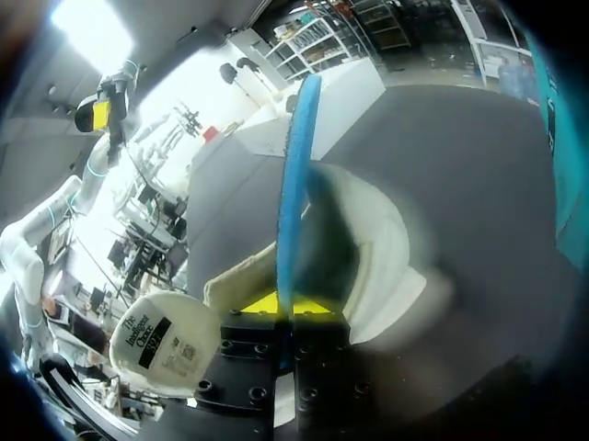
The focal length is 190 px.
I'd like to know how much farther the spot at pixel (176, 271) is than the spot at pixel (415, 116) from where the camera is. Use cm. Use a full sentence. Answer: The spot at pixel (176, 271) sits deeper in the scene than the spot at pixel (415, 116), by 143.4 centimetres.
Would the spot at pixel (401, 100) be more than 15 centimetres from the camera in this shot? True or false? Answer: true
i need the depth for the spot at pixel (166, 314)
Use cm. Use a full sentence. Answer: The distance from the camera to the spot at pixel (166, 314) is 9.8 centimetres.
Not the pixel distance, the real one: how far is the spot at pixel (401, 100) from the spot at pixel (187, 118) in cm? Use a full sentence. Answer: The 3D distance between the spot at pixel (401, 100) and the spot at pixel (187, 118) comes to 153.3 centimetres.
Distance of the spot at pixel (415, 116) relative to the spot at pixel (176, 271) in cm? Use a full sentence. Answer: The vector from the spot at pixel (176, 271) to the spot at pixel (415, 116) has a length of 207.1 centimetres.
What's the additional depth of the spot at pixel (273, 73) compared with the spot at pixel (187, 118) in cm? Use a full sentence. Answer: Subtracting the depth of the spot at pixel (187, 118) from that of the spot at pixel (273, 73) gives 254.5 centimetres.
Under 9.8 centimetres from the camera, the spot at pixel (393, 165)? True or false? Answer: false
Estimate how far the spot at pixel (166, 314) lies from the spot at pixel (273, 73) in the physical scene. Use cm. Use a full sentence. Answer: The vector from the spot at pixel (273, 73) to the spot at pixel (166, 314) has a length of 528.0 centimetres.
